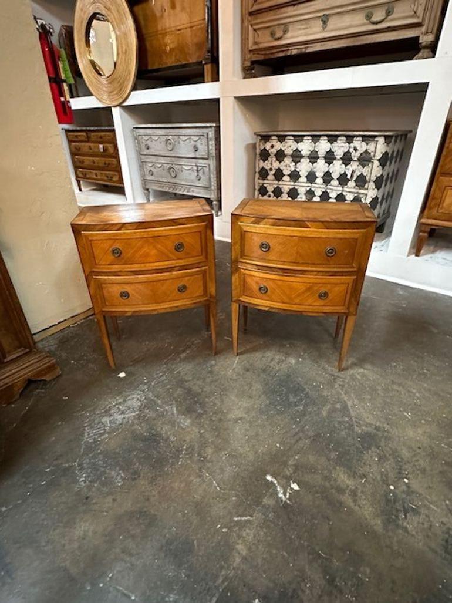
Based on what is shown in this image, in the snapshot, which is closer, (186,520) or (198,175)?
(186,520)

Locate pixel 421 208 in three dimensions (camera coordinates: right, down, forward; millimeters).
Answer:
(1210, -577, 1899)

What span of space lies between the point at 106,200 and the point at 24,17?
270cm

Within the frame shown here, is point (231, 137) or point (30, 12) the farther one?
point (231, 137)

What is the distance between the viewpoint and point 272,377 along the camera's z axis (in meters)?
1.34

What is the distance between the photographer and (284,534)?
2.69 ft

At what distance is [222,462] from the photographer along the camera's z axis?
3.27 feet

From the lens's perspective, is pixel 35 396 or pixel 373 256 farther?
pixel 373 256

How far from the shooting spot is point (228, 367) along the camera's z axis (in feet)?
4.60

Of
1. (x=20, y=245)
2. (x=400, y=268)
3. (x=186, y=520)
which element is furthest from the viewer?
(x=400, y=268)

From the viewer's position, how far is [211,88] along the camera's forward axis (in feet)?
7.74

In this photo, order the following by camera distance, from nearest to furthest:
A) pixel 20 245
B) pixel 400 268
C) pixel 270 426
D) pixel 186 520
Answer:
pixel 186 520, pixel 270 426, pixel 20 245, pixel 400 268

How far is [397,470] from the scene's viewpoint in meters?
0.97

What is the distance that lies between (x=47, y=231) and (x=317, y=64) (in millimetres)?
2491

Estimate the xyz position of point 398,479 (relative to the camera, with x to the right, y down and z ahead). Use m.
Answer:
(0.53, 0.55, 0.94)

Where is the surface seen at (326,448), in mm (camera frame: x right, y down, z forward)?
(340, 496, 1039)

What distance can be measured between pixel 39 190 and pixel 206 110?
252cm

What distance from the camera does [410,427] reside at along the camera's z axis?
1.10 m

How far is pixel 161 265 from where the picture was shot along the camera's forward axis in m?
1.19

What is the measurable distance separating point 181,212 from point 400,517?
3.95 ft

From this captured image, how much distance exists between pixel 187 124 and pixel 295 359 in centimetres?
222

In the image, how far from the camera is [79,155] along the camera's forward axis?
12.6 feet

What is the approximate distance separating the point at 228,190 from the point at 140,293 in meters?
1.70
